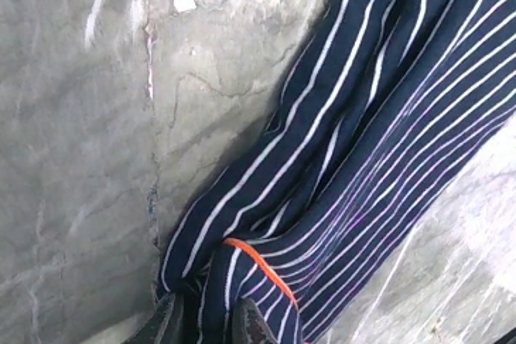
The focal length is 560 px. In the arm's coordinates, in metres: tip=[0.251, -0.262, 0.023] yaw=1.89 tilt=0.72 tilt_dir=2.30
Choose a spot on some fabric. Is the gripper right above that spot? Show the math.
Fabric: pixel (460, 9)
Going straight down, the gripper lands at: (212, 308)
Error right in the picture ≈ 0.084 m
Error up in the picture ≈ 0.066 m
Picture right, in the arm's axes = (cos(yaw), sin(yaw)) = (cos(1.89), sin(1.89)) = (-0.314, 0.949)
Picture up, in the arm's axes = (-sin(yaw), cos(yaw)) = (-0.949, -0.314)
Move = error right × picture right + error up × picture up = 0.084 × (-0.314, 0.949) + 0.066 × (-0.949, -0.314) = (-0.089, 0.059) m
New position = tip + move = (0.251, -0.262) + (-0.089, 0.059) = (0.162, -0.203) m
Distance to move = √((-0.089)² + 0.059²) = 0.107 m
Lined up (within 0.02 m)? 0.107 ≥ 0.02, so no
